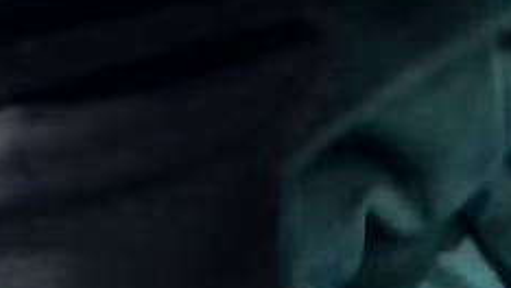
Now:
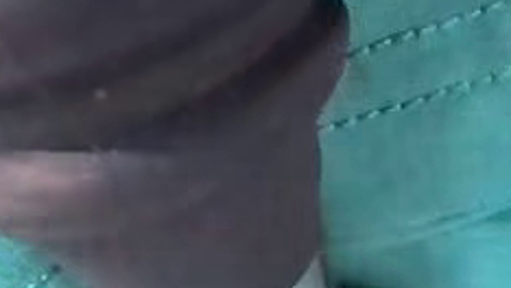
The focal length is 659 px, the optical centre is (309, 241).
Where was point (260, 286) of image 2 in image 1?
moved
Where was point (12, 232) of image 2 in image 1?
moved
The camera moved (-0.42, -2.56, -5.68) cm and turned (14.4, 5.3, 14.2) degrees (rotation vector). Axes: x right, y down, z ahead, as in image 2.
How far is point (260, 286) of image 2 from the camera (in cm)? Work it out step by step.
In image 1: it moved, so can't triangulate
Estimated depth: about 6.8 cm
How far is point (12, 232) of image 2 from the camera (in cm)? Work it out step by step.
In image 1: it moved, so can't triangulate
Estimated depth: about 6.2 cm
